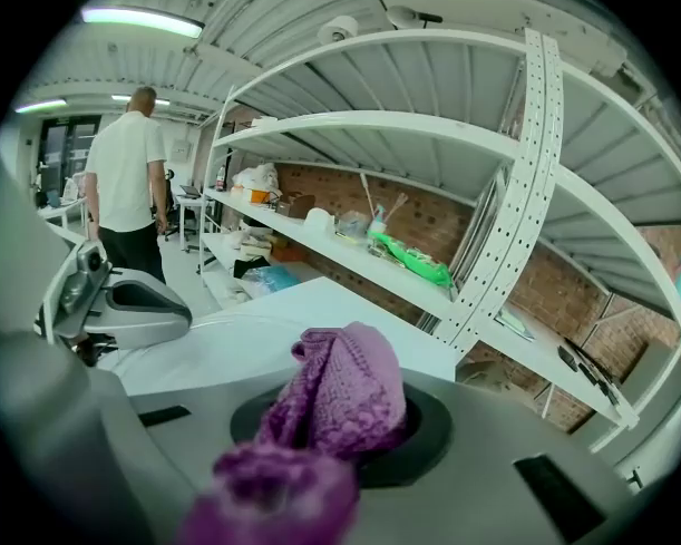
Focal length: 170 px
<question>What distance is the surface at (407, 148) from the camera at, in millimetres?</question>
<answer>542mm</answer>
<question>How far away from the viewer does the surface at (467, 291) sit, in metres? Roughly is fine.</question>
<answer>0.33m</answer>
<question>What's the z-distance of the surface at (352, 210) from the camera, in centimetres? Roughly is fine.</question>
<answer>119cm</answer>
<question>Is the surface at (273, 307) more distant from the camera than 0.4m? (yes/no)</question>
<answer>No</answer>
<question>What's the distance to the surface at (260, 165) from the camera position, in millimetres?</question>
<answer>1212mm</answer>
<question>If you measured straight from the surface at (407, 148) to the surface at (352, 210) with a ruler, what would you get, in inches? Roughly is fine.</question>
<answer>26in</answer>
